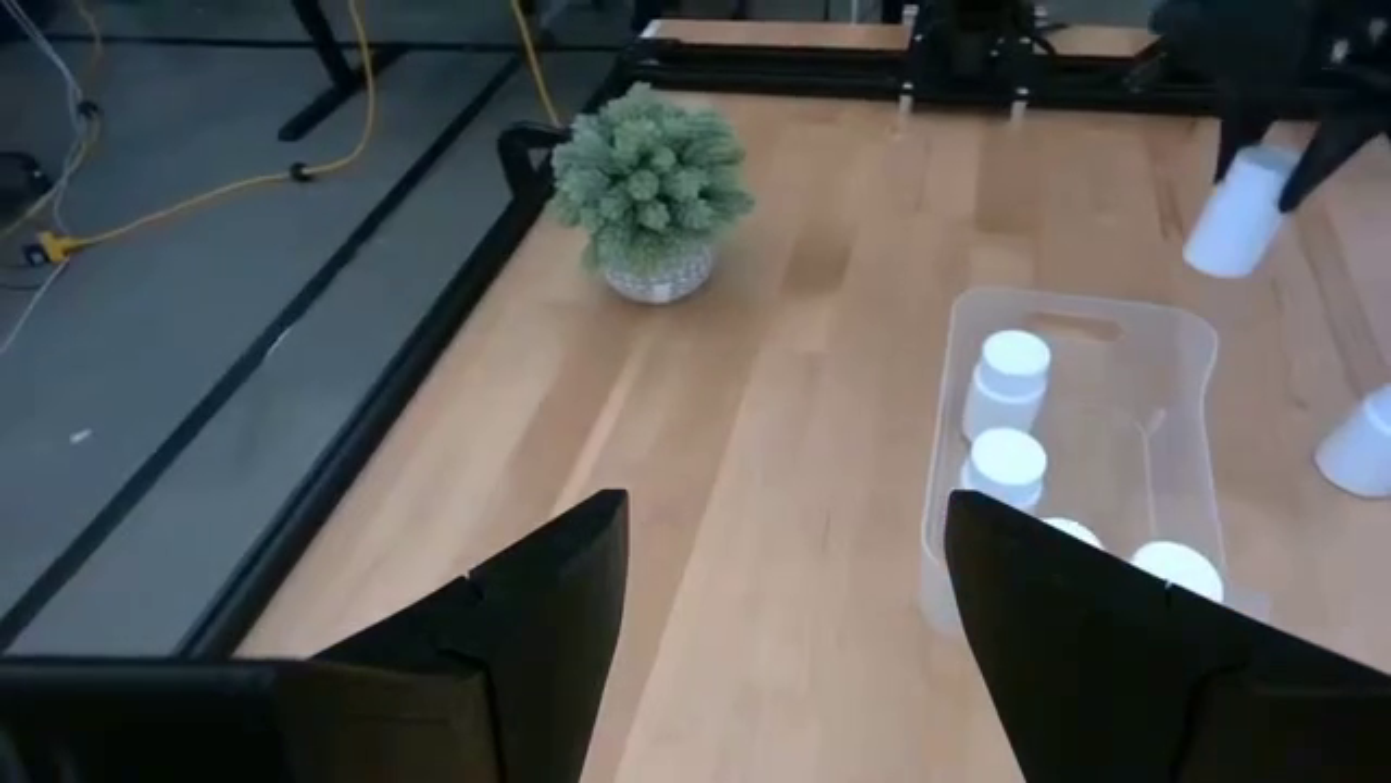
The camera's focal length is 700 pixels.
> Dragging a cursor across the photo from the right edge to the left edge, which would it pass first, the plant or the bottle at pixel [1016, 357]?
the bottle
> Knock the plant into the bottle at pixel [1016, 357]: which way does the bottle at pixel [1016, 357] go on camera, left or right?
right
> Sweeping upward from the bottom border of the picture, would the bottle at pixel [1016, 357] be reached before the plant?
yes
